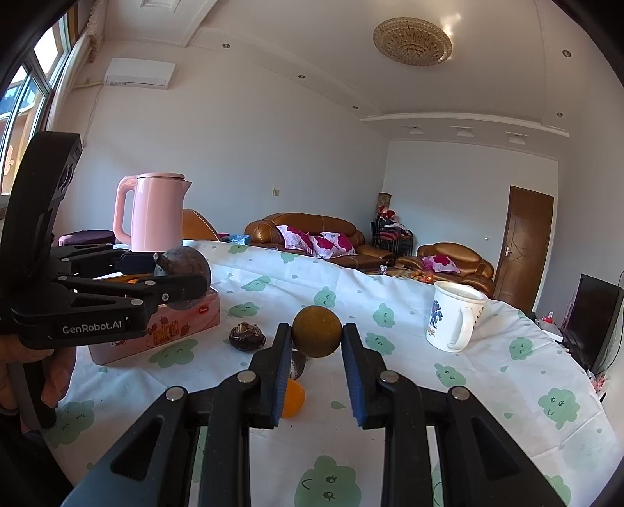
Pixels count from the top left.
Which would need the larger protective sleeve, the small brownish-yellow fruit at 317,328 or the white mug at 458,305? the white mug
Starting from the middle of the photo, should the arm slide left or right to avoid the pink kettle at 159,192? right
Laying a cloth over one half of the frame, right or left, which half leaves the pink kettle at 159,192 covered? left
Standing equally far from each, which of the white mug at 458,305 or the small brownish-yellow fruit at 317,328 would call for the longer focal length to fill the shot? the small brownish-yellow fruit
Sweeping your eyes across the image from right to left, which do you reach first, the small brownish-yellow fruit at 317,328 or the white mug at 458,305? the white mug
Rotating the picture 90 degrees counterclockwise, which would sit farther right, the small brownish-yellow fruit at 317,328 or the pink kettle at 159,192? the small brownish-yellow fruit
